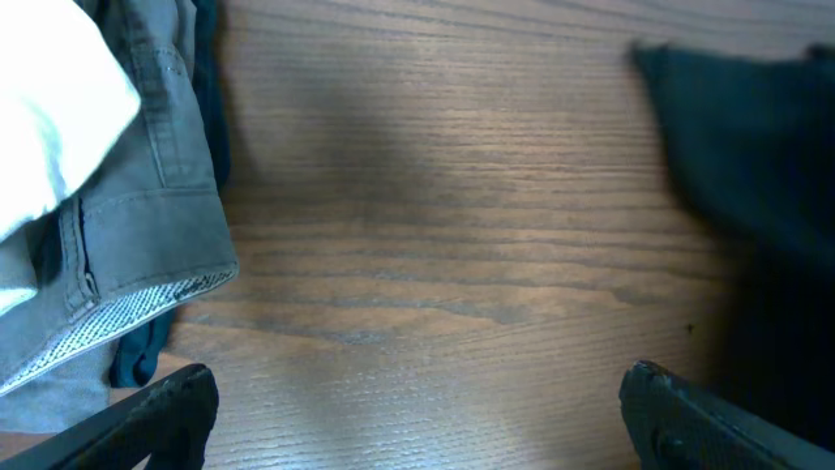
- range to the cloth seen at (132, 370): 17.5 centimetres
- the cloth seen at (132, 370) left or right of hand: left
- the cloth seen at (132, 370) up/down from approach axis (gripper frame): 5.5 centimetres down
